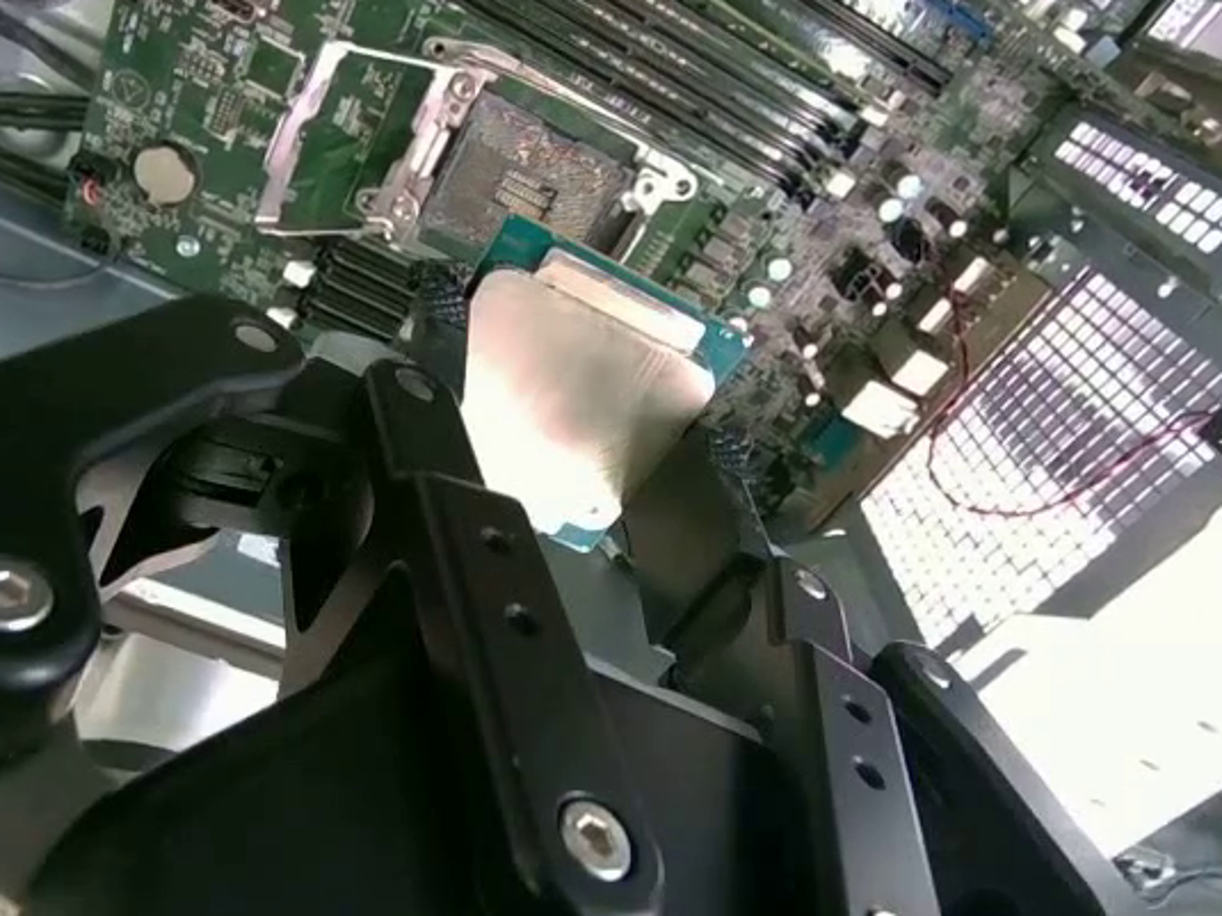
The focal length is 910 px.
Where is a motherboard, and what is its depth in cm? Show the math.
Position in the image: (780, 113)
Edges: (69, 213), (999, 213)
Size in pixels = 999 - 69 = 930 px
Actual size ≈ 32.7 cm
Distance = focal length * actual size / size in pixels = 910 * 32.7 / 930 = 32.0 cm
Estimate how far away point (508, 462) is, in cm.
15.7
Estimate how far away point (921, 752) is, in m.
0.104
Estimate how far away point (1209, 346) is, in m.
0.237
